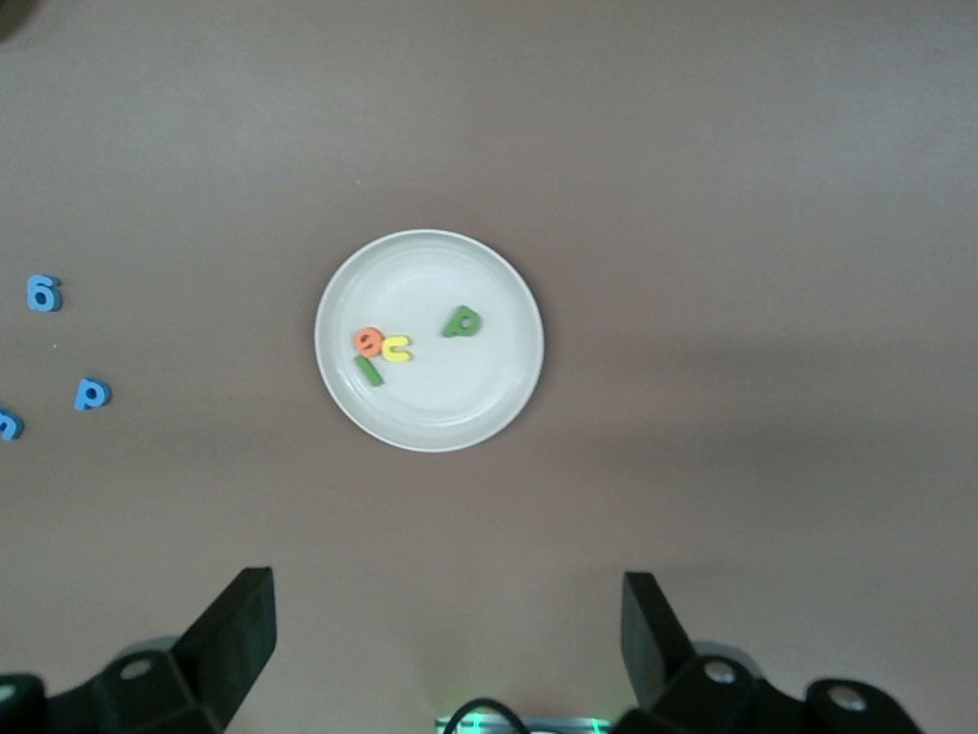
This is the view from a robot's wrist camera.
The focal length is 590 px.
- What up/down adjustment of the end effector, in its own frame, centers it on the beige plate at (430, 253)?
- up by 119 mm
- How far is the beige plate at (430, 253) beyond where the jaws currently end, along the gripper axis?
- 365 mm
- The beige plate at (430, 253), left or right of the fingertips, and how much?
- left by 40 mm
